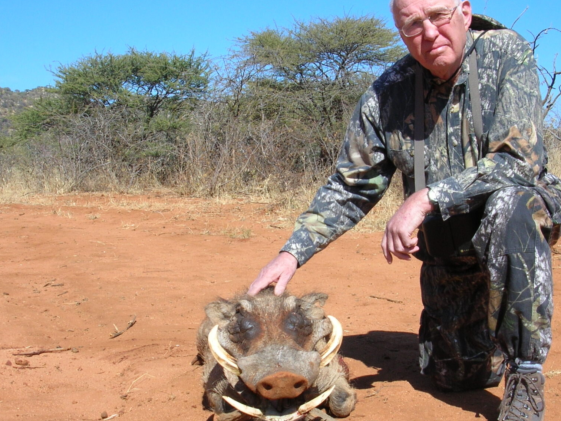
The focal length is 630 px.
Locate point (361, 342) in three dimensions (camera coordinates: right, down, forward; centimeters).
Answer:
(53, 86, 408)

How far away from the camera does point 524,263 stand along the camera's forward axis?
101 inches

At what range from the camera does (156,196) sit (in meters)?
12.7

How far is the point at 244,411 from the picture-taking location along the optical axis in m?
2.40

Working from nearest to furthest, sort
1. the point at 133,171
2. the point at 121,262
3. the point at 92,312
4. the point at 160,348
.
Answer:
the point at 160,348
the point at 92,312
the point at 121,262
the point at 133,171

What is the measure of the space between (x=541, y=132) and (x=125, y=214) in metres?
8.24

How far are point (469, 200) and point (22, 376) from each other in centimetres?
267

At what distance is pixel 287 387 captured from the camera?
2285 millimetres

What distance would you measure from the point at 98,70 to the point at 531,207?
670 inches

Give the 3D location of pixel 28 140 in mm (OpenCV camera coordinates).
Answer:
(-7685, -2155, 19501)

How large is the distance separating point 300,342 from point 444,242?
0.89 m

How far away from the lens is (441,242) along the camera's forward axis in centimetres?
307

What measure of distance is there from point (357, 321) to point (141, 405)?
1858 millimetres

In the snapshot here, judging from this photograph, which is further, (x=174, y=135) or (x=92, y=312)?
(x=174, y=135)

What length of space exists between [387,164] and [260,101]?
413 inches

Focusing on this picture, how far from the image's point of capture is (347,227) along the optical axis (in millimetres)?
3243

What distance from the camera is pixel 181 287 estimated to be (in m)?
5.49

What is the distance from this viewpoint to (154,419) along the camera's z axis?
119 inches

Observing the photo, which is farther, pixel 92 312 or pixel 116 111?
pixel 116 111

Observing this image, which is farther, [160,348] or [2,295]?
[2,295]

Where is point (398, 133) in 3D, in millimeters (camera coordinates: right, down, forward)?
(623, -404, 3267)

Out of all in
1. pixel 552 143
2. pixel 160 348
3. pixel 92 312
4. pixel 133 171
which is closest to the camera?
pixel 160 348

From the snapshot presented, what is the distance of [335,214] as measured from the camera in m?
3.23
